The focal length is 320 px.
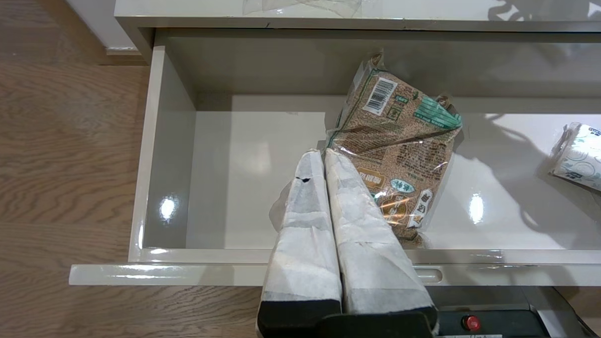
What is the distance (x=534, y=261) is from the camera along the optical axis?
37.1 centimetres

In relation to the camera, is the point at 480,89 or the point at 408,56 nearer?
the point at 408,56

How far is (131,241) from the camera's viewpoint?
1.197 feet

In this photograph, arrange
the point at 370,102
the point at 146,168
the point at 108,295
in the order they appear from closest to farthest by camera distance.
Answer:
the point at 146,168, the point at 370,102, the point at 108,295

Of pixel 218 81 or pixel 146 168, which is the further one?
pixel 218 81

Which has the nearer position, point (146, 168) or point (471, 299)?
point (146, 168)

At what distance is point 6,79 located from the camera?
104.2 centimetres

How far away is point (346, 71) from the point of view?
50.0cm

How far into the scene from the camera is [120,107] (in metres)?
1.013

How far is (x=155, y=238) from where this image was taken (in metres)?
0.402

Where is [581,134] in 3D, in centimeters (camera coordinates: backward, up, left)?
(-54.1, 5.7, -45.8)

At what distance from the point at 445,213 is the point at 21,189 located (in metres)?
1.141

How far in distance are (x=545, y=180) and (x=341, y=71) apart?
393 mm

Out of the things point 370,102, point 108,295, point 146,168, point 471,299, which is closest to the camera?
point 146,168

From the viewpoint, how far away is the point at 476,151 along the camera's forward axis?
567 mm

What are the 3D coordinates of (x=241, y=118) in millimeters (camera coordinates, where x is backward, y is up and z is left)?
(-571, 87, 103)

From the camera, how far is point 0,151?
977 millimetres

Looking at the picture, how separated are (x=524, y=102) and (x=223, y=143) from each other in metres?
0.538

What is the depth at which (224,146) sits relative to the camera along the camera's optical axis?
55.6 centimetres

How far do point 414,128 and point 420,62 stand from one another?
9.5 centimetres

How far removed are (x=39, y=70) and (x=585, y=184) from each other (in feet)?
4.754

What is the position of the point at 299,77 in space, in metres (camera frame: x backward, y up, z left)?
(-0.522, 0.144, 0.002)

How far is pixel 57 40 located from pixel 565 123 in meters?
1.420
